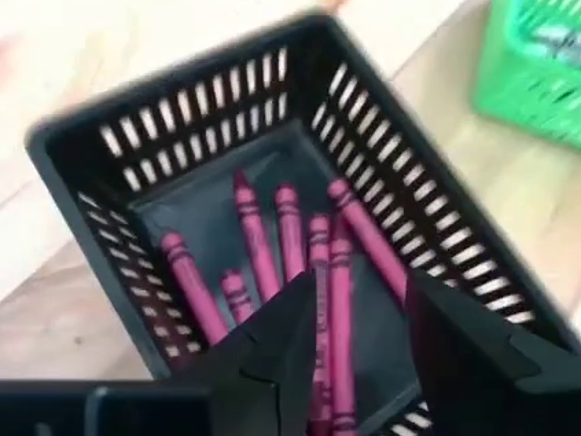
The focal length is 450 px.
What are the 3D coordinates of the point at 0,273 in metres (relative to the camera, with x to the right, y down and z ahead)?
(-0.108, 0.021, 0.175)

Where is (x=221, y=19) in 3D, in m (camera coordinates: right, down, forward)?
(-0.034, -0.101, 0.227)

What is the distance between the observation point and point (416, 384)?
0.585 ft

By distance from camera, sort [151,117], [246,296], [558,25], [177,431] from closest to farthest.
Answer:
[177,431], [151,117], [246,296], [558,25]

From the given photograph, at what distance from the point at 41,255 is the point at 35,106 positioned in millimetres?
67

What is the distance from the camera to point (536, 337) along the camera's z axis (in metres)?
0.068

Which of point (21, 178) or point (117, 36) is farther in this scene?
point (117, 36)

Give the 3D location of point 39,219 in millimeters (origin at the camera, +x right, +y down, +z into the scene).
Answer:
(-99, 0, 183)

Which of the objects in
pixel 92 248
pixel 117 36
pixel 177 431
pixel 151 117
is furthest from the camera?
pixel 117 36

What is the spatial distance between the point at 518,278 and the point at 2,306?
18.5cm

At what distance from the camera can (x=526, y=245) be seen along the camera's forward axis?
8.08 inches

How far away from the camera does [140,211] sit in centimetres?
18.8

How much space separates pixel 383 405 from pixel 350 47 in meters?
0.140

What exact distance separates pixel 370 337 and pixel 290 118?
0.102m

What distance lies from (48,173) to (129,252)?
3.8 centimetres

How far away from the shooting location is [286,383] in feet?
0.216

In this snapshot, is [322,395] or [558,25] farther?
[558,25]

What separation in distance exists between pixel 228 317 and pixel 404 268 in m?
0.078

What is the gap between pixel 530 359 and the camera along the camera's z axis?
61 mm

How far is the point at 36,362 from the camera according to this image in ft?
0.546

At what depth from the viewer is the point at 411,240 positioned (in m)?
0.184

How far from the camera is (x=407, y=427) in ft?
0.546
